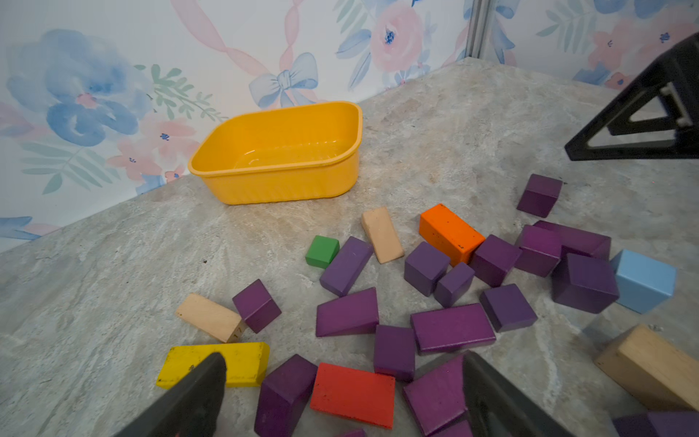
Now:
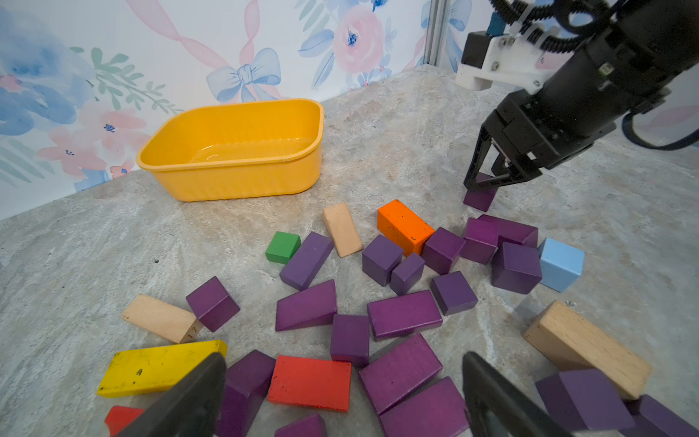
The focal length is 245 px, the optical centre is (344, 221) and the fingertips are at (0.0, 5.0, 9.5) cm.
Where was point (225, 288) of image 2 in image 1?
[267, 290]
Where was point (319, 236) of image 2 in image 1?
[358, 241]
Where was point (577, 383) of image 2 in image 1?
[670, 426]
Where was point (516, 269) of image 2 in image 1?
[586, 285]
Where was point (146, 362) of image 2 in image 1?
[197, 358]
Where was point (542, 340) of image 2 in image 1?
[621, 369]
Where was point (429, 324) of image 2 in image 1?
[480, 341]
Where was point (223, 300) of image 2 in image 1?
[267, 303]
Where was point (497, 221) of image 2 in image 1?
[557, 228]
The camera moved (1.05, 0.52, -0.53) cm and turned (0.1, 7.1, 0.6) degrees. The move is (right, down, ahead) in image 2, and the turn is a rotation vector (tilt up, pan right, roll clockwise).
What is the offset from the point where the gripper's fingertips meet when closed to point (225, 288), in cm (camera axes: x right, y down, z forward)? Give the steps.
Match in image 1: (267, 290)
Lens distortion: small
Corrected for the turn = (267, 290) rotated by (-0.1, -7.1, -0.6) degrees = (233, 295)
Parallax in x = 233 - 225 = 8 px, too small to triangulate
Depth by eye ~ 25.8 cm
Right of the camera ~ -12.5 cm
Down from the camera ~ 6.6 cm
Offset = (right, down, depth) - fingertips = (-12.5, 6.6, 25.8) - (0.0, 5.0, 9.5) = (-12.5, 1.6, 16.3) cm
Between the fingers? no
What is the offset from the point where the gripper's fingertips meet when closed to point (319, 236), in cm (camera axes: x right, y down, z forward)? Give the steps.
Match in image 1: (358, 241)
Lens distortion: small
Corrected for the turn = (358, 241) rotated by (-0.1, -7.1, -0.6) degrees = (328, 241)
Parallax in x = 328 - 319 = 9 px, too small to triangulate
Depth by eye ~ 27.4 cm
Right of the camera = (x - centre x) * depth / focal length = (319 - 344) * 27.4 / 245 = -2.8 cm
Down from the camera = (y - centre y) * depth / focal length = (236 - 221) * 27.4 / 245 = 1.7 cm
Offset = (right, down, depth) - fingertips = (-2.8, 1.7, 27.4) - (0.0, 5.0, 9.5) = (-2.8, -3.3, 17.9) cm
Between the fingers? no
